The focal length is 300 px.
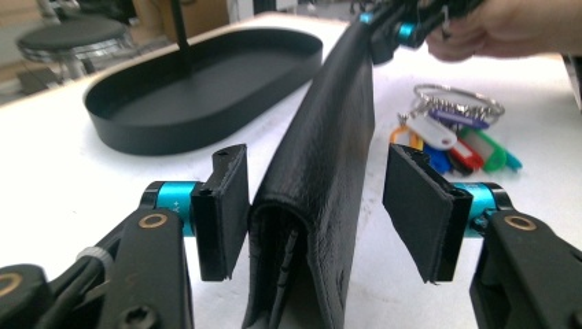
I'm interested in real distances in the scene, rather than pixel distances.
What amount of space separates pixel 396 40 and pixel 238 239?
7.38 inches

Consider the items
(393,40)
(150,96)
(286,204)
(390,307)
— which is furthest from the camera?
(150,96)

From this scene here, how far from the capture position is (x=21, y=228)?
189mm

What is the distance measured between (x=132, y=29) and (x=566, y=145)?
113.27 inches

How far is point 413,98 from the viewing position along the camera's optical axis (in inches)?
12.87

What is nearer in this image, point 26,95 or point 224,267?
point 224,267

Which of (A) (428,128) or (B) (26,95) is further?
(B) (26,95)

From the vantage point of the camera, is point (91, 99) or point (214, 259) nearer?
point (214, 259)

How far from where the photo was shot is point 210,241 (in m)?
0.079

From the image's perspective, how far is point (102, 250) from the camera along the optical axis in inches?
2.60

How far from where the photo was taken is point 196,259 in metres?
0.171

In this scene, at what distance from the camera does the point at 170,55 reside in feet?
1.170

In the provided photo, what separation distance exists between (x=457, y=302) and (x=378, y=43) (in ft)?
0.549

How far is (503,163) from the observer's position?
225 millimetres

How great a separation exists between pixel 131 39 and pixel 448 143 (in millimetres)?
1109

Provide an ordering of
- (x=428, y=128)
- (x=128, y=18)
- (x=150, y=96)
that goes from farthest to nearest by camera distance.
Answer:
1. (x=128, y=18)
2. (x=150, y=96)
3. (x=428, y=128)

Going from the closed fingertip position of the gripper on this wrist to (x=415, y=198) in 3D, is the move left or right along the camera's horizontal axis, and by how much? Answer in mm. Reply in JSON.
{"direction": "right", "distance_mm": 26}

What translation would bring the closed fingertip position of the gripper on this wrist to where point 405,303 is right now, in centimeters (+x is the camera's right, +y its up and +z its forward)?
(4.8, -6.3, 3.6)

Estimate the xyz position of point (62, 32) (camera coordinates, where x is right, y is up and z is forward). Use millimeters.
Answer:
(-733, 424, 946)

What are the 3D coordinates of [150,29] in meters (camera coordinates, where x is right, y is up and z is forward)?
(-1.200, 1.150, 2.520)

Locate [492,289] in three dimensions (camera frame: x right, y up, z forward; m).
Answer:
(0.048, -0.030, 0.070)

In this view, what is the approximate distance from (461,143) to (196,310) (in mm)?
229

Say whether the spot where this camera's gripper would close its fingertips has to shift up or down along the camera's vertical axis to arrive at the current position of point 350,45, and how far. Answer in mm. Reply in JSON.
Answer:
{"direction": "up", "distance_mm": 84}

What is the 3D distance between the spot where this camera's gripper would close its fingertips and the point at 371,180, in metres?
0.120

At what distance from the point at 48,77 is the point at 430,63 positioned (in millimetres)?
2216

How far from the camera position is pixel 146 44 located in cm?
246.2

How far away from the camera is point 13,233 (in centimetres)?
18.6
